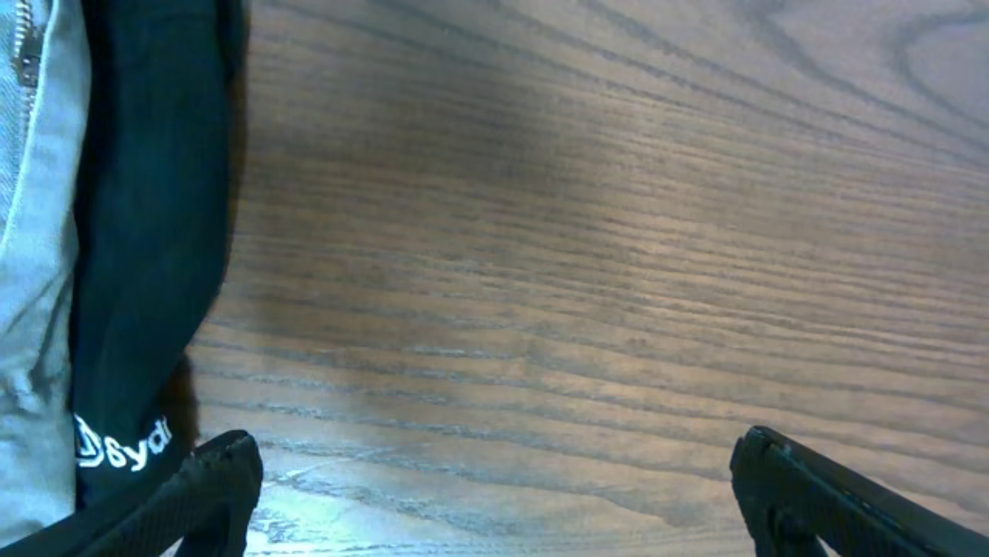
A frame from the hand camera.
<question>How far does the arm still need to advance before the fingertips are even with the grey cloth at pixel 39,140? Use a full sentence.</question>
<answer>The fingertips would come level with the grey cloth at pixel 39,140 after a forward move of 69 mm.</answer>
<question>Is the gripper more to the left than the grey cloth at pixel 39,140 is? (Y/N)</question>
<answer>N.</answer>
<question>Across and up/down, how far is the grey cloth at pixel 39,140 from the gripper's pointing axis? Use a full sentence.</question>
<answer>Aligning the claw with the grey cloth at pixel 39,140 in the end effector's frame takes 127 mm left and 46 mm up.</answer>
